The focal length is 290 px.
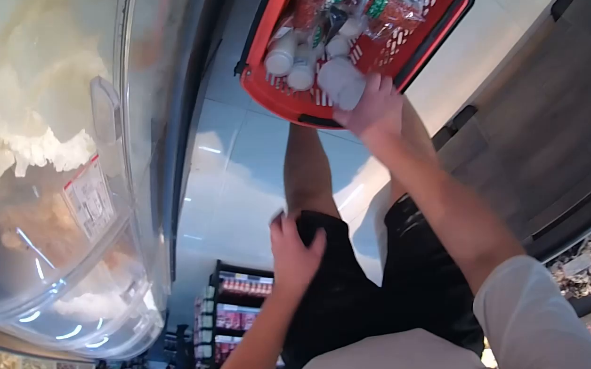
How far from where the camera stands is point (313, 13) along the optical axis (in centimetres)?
52.9

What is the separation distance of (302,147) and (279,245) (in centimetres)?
31.1

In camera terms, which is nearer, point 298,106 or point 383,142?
point 383,142

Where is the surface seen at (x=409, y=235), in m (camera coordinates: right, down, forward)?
(0.209, 0.095, 0.501)

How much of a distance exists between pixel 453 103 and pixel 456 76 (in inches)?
4.70

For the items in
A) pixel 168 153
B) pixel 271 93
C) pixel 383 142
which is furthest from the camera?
pixel 271 93

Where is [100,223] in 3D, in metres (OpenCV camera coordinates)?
(-0.180, 0.036, 0.219)

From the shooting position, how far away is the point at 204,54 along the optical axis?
68.9 centimetres

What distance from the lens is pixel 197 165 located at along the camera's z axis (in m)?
1.313

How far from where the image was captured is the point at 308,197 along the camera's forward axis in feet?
2.039

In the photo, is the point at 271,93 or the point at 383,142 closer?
the point at 383,142

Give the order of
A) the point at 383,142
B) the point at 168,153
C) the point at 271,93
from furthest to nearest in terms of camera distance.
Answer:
1. the point at 271,93
2. the point at 383,142
3. the point at 168,153

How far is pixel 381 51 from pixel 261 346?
63.8 cm

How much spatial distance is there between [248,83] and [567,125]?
0.835 metres

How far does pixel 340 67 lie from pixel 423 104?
685 millimetres

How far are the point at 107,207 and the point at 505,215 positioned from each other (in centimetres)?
94.3

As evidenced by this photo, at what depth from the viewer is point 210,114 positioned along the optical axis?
41.14 inches

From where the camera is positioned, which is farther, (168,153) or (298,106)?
(298,106)

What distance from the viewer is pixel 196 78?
0.753 metres

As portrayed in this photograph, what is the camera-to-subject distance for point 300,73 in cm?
63.0

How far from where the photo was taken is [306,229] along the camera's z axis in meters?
0.532

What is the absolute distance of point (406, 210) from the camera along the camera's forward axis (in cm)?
51.5

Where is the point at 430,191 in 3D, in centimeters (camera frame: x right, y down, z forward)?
(18.9, 1.0, 37.7)
